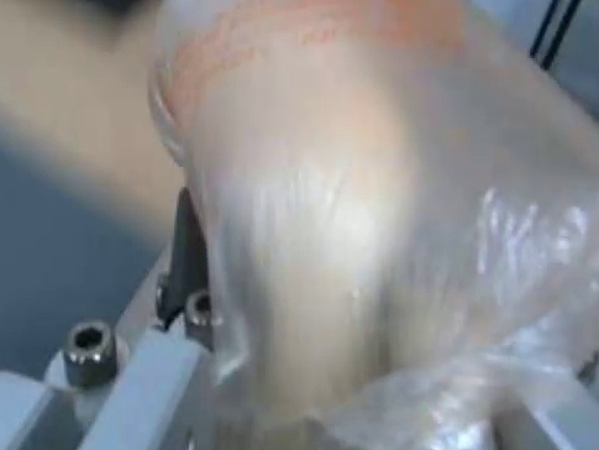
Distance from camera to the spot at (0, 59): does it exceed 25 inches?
nope

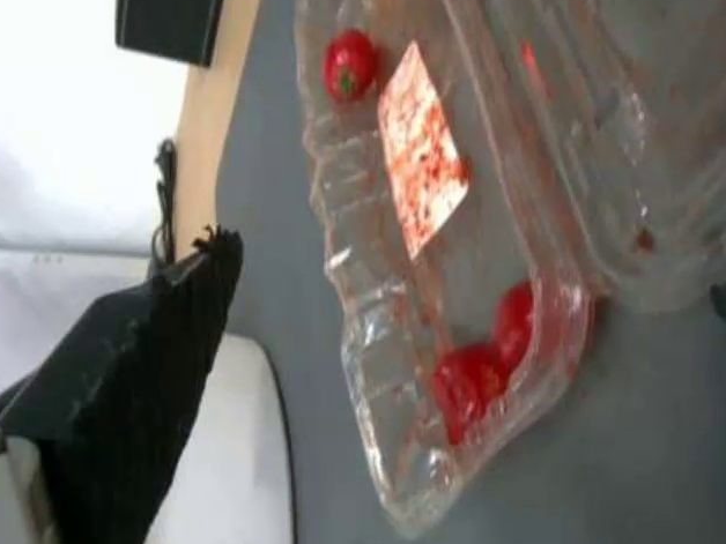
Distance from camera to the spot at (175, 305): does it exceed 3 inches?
yep

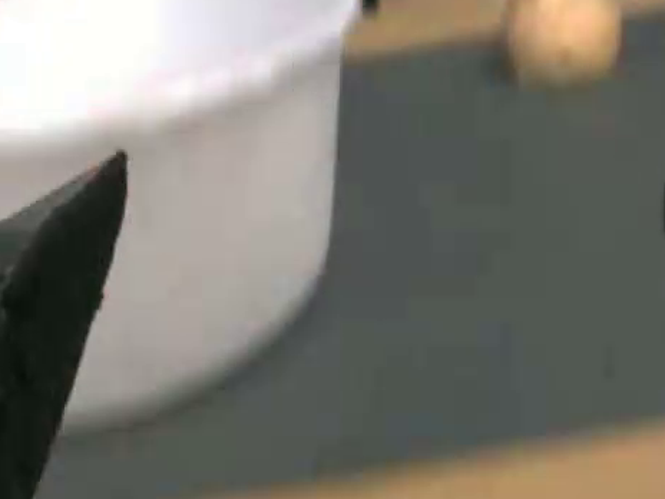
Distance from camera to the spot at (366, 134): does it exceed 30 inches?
nope

